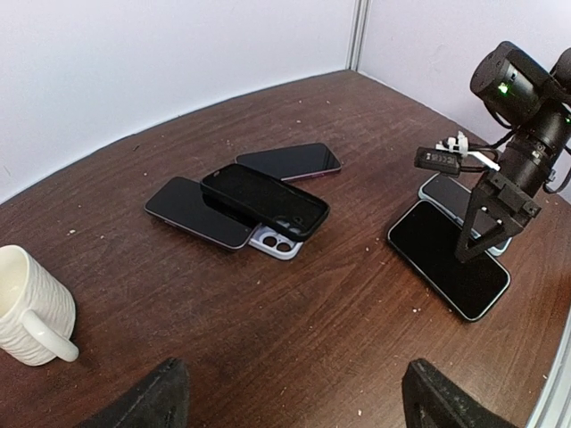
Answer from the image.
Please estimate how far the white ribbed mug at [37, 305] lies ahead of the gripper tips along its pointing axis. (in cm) Looks like 8.0 centimeters.
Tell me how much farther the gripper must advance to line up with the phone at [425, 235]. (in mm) That'd be 241 millimeters.
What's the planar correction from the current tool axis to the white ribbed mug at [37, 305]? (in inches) The alignment correction needed for the white ribbed mug at [37, 305] in the end effector's frame is 9.0 inches left and 2.3 inches down.
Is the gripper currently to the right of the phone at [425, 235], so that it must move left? no
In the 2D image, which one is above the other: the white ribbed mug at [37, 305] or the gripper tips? In the 2D image, the white ribbed mug at [37, 305] is above the gripper tips.
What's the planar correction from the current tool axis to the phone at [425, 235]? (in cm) To center the phone at [425, 235] on the tool axis, the gripper moves 15.6 centimeters right and 6.7 centimeters down.
